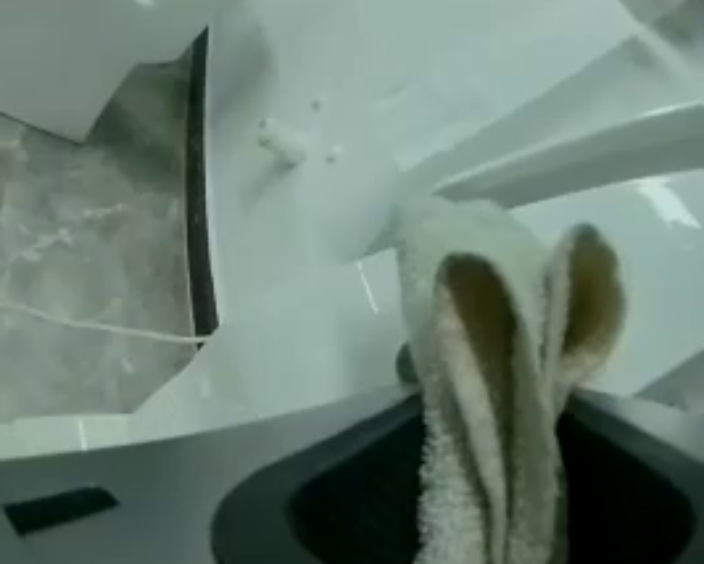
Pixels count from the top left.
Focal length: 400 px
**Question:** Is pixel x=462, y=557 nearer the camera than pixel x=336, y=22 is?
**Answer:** yes

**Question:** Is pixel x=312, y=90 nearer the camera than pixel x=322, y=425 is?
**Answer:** no

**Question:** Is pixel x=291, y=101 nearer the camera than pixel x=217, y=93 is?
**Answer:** yes

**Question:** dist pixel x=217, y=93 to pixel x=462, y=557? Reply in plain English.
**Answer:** The actual distance between pixel x=217, y=93 and pixel x=462, y=557 is close to 119cm.

